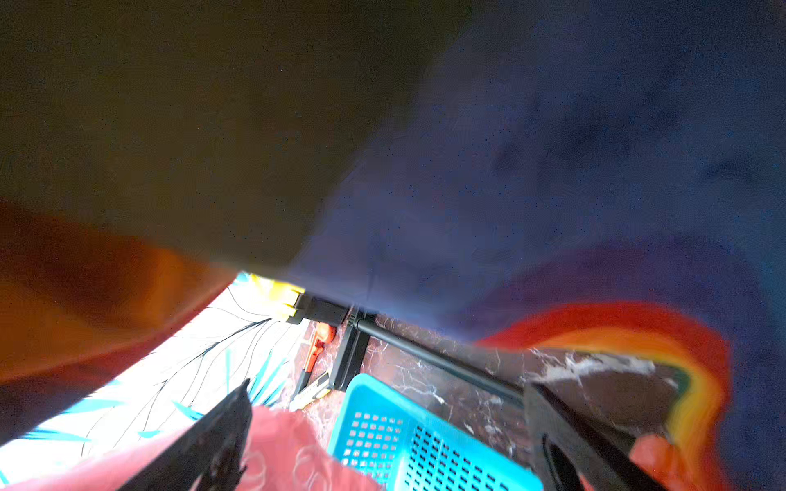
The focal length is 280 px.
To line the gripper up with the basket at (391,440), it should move 0.6 centimeters right and 31.9 centimeters down.
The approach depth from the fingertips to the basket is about 16.8 centimeters.
